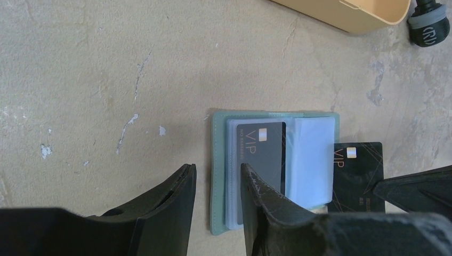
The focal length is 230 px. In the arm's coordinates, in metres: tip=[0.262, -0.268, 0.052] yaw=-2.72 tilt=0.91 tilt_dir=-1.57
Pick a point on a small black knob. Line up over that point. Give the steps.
Small black knob: pixel (427, 21)
Going straight down, the gripper lands at: (195, 159)
Error right in the picture ≈ 0.300 m
Error up in the picture ≈ 0.160 m
Picture right, in the arm's axes = (cos(yaw), sin(yaw)) = (cos(-2.72), sin(-2.72)) = (-0.912, -0.409)
Picture up, in the arm's axes = (-sin(yaw), cos(yaw)) = (0.409, -0.912)
Move = error right · picture right + error up · picture up = 0.300 · (-0.912, -0.409) + 0.160 · (0.409, -0.912) = (-0.208, -0.269) m
Goal = tip + move = (0.262, -0.268) + (-0.208, -0.269) = (0.054, -0.537) m
Distance to move = √((-0.208)² + (-0.269)²) = 0.340 m
Lined up before moving (within 0.02 m)? 0.340 ≥ 0.02, so no
